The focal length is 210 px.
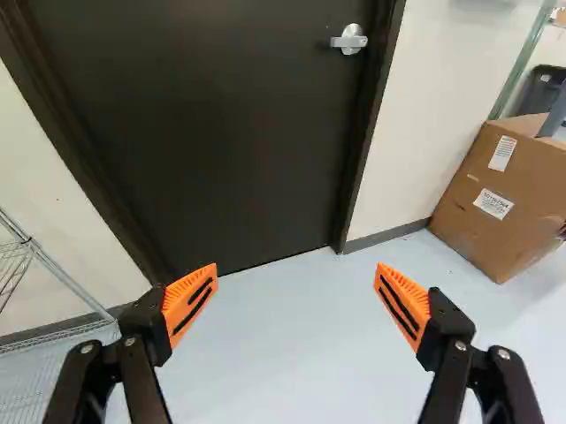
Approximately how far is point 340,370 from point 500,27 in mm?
1425

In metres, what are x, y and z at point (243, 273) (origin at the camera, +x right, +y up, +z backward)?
(-0.254, -0.282, -1.127)

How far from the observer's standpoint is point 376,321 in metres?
0.928

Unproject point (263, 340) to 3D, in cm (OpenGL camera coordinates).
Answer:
(-11.6, -49.7, -87.0)

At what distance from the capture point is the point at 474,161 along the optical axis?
41.45 inches

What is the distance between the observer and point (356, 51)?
2.227 ft

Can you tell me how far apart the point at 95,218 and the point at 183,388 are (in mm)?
675

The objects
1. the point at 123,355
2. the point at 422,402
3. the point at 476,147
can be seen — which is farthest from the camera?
the point at 476,147

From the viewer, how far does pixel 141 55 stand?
0.524m

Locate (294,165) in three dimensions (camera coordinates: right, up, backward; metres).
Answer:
(0.012, 0.227, -0.870)

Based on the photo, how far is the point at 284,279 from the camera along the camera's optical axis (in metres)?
1.095

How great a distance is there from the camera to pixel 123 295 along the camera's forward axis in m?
0.926

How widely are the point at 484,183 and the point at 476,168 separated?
0.279ft

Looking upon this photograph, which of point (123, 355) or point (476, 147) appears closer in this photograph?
point (123, 355)

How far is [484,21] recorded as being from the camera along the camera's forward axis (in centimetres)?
71.2

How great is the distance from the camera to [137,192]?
0.720 meters

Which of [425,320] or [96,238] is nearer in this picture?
[425,320]

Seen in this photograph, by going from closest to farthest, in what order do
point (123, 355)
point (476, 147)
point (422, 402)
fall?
1. point (123, 355)
2. point (422, 402)
3. point (476, 147)

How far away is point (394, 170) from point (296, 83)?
2.005 ft

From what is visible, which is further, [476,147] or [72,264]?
[476,147]

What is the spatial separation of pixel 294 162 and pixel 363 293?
2.308 feet

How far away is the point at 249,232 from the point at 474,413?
3.454 ft

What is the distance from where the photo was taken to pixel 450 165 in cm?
112.0
